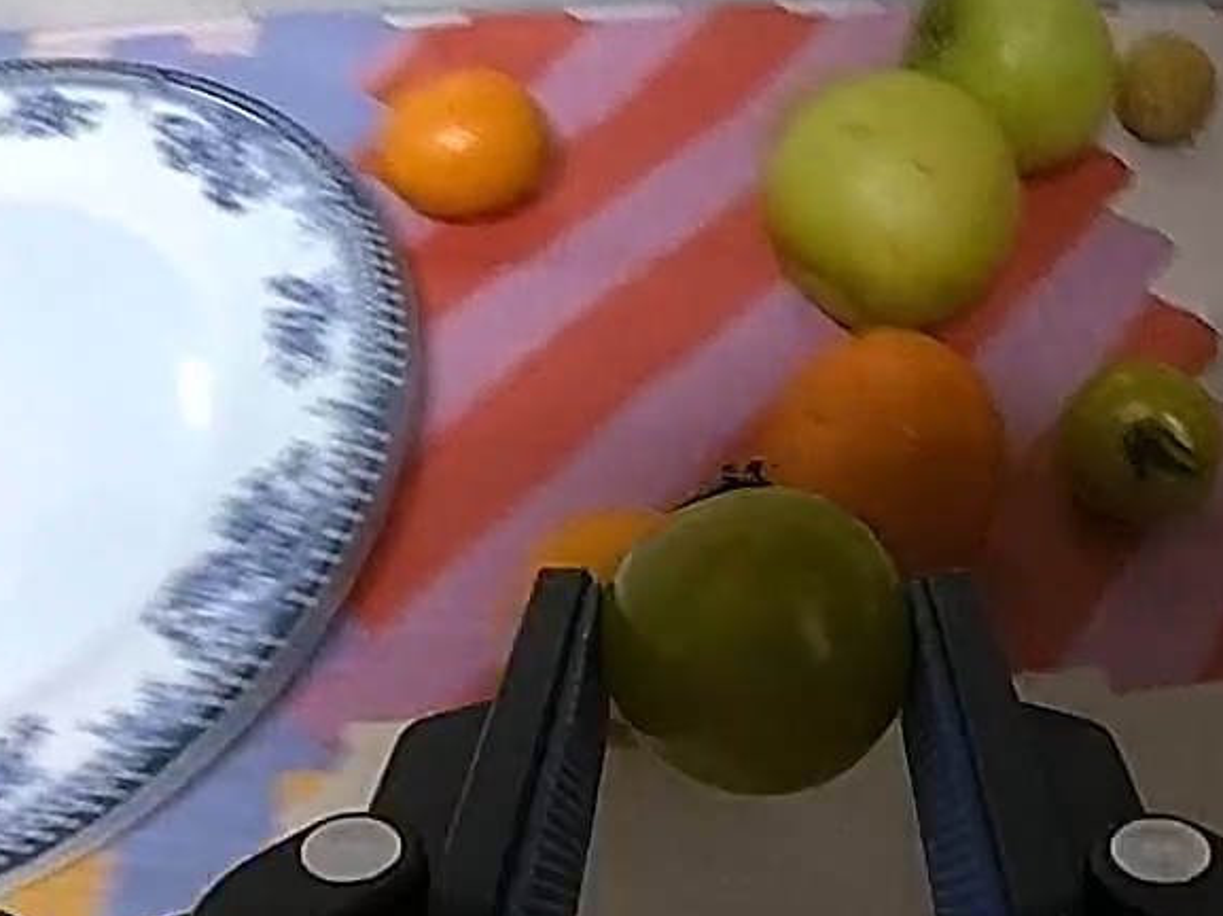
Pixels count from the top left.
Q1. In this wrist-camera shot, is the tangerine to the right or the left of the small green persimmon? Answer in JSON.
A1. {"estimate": "left"}

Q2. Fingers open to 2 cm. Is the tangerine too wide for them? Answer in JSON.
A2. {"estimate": true}

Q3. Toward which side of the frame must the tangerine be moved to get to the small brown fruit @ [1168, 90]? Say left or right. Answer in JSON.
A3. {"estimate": "right"}

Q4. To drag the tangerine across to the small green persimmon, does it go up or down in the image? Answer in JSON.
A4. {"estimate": "down"}

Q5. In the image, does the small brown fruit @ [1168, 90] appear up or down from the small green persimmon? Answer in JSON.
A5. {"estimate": "up"}

